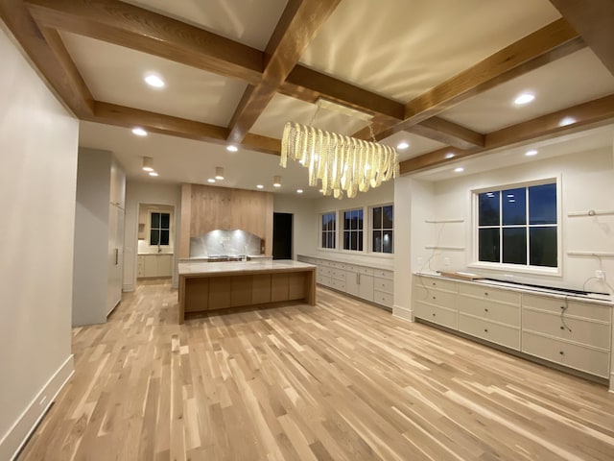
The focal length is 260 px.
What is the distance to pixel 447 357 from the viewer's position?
116 inches

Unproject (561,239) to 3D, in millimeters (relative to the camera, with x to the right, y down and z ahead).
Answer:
(3049, 109, 3082)

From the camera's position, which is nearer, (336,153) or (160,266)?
(336,153)

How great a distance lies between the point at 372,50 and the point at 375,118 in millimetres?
750

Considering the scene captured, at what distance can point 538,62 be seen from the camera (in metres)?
1.53

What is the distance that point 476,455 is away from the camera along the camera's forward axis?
5.33ft

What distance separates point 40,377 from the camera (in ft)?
6.25

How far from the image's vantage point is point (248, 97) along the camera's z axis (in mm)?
2051

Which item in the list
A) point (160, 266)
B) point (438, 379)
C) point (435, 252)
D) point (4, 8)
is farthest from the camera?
point (160, 266)

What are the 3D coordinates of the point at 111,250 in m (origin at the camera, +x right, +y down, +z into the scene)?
(-3.08, 0.31, 4.06)

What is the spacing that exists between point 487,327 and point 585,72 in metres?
2.76

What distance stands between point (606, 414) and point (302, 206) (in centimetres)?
690

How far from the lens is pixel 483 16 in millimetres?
1376

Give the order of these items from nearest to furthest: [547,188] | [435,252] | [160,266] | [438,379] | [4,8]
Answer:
[4,8] < [438,379] < [547,188] < [435,252] < [160,266]

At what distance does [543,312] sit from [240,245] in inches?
247

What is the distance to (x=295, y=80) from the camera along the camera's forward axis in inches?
71.0

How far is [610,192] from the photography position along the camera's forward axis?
275 cm

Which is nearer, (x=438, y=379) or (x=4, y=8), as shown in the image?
(x=4, y=8)

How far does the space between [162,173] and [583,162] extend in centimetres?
642

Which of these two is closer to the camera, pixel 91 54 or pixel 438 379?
pixel 91 54

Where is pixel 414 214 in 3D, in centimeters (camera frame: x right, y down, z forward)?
(179, -26, 428)

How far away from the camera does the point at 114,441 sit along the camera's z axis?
1683 millimetres

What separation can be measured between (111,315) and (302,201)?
17.9ft
